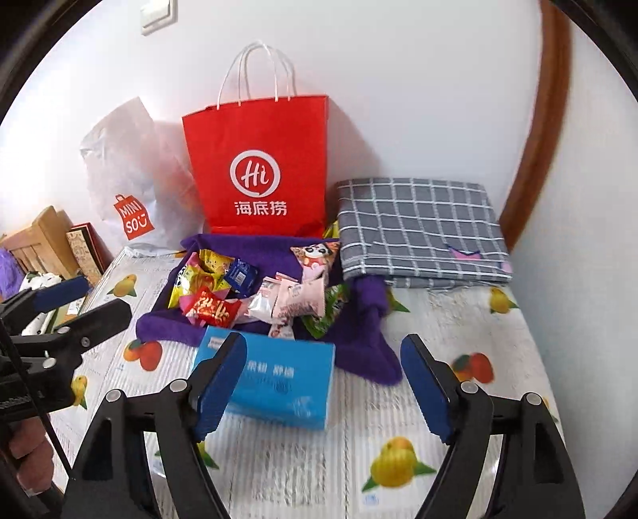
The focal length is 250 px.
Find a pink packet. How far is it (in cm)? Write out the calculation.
Pixel: (298, 298)
Edge pixels: (297, 283), (299, 315)
Size in the image = √((299 - 297)² + (315 - 283)²) = 32 px
Physical size ≈ 4.0 cm
Distance from the camera = focal length × physical size / size in the image = 250 × 4.0 / 32 = 31.2 cm
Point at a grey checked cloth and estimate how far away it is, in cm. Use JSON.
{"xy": [419, 233], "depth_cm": 41.7}
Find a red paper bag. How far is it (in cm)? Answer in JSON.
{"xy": [258, 155], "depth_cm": 33.6}
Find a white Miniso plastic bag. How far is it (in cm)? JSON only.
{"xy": [142, 193], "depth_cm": 33.0}
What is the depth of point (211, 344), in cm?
25.1
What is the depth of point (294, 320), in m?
0.341
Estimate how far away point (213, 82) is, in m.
0.321
